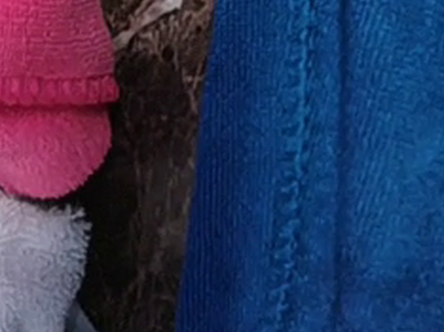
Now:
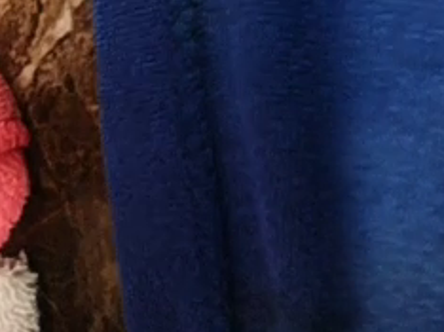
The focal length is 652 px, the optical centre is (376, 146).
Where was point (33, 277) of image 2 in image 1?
[88, 226]
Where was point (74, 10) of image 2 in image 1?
out of view
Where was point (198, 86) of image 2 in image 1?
[303, 74]
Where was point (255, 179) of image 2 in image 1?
[338, 160]
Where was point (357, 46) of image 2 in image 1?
out of view
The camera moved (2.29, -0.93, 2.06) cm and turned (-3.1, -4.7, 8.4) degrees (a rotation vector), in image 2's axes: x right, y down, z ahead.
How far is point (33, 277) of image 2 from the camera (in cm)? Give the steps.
Same point in image 1: (88, 226)
Lens distortion: too large to triangulate
Estimated depth ≈ 12.8 cm
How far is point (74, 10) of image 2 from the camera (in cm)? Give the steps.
Same point in image 1: out of view, so can't triangulate
Estimated depth ≈ 11.2 cm
